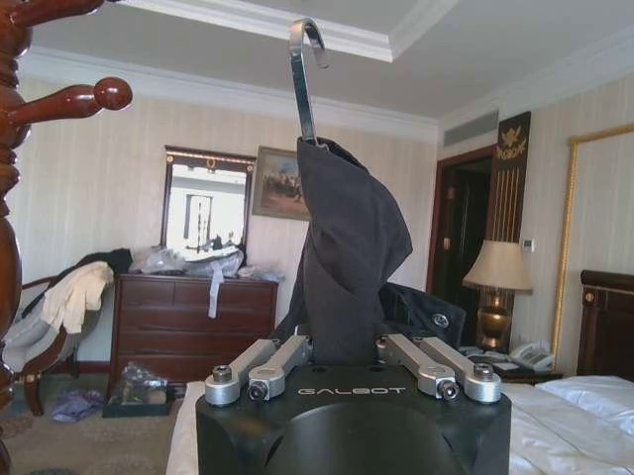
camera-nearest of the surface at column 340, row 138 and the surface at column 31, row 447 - The surface at column 31, row 447
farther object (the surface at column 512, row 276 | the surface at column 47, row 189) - The surface at column 47, row 189
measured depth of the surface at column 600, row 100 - 2.26 m
